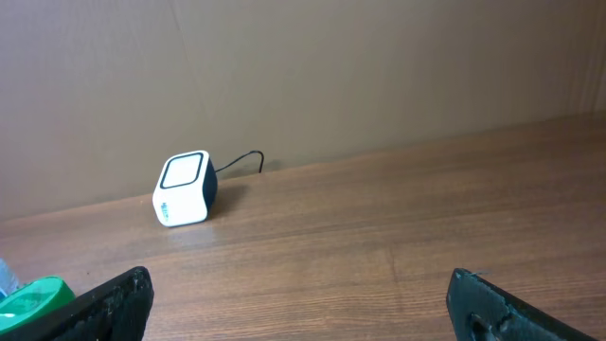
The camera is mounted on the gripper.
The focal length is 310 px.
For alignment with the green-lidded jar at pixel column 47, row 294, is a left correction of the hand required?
yes
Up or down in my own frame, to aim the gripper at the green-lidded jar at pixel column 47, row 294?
down
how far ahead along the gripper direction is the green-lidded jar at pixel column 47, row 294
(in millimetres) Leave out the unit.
143
